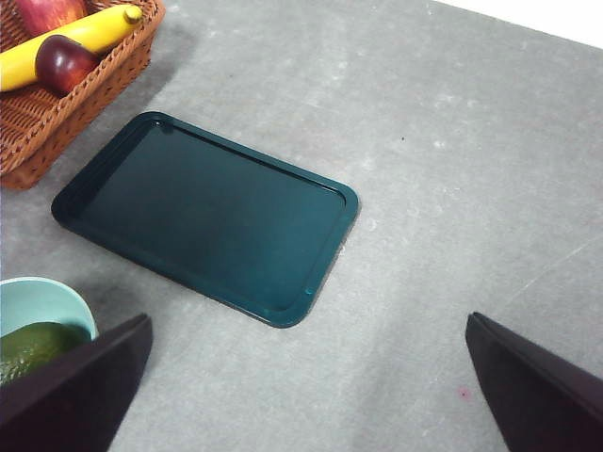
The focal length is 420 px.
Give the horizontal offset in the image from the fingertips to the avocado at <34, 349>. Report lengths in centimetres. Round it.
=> Left by 19 centimeters
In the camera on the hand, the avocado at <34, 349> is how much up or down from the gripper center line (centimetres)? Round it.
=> Down by 12 centimeters
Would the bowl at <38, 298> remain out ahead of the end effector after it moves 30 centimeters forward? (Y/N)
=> N
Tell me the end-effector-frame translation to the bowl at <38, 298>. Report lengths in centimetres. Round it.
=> Left by 21 centimeters, down by 10 centimeters, forward by 19 centimeters
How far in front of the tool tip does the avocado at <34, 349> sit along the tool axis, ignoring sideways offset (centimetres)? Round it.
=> 14 centimeters
